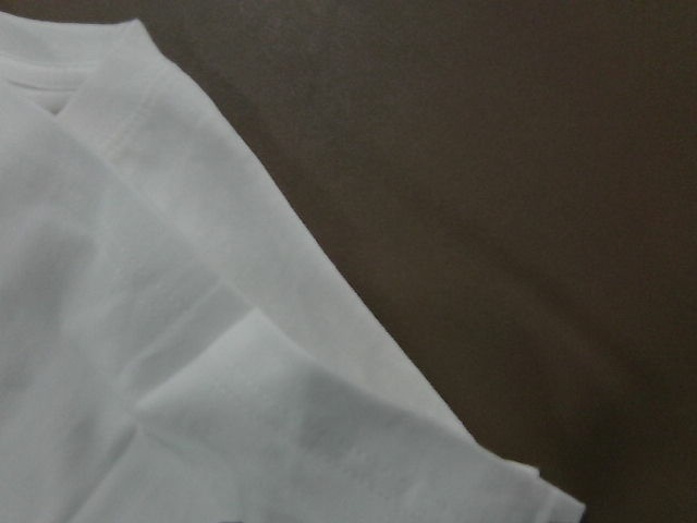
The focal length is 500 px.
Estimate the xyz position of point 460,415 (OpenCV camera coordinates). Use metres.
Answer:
(0.033, 0.047, 0.152)

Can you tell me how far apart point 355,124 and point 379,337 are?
7.1 cm

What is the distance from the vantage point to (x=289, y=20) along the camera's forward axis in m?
0.179

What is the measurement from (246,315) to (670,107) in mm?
149

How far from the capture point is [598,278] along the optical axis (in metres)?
0.153

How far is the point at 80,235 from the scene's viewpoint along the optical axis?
169 mm

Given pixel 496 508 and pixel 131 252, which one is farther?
pixel 131 252

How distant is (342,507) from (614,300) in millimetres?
102

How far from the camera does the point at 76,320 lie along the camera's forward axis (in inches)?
6.59

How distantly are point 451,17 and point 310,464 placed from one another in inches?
5.98

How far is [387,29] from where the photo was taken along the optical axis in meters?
0.174

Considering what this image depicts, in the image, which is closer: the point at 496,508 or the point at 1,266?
the point at 496,508

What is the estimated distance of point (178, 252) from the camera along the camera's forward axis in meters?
0.165

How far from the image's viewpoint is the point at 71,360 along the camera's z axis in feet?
0.551

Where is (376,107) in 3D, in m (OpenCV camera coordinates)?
(0.009, -0.052, 0.170)

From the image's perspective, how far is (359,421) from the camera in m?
0.150

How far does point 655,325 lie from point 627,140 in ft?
0.190

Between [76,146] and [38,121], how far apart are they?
0.052 feet

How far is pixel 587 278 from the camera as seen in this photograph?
0.154 m

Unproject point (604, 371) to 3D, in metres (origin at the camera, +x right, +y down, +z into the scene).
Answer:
(0.076, 0.033, 0.149)
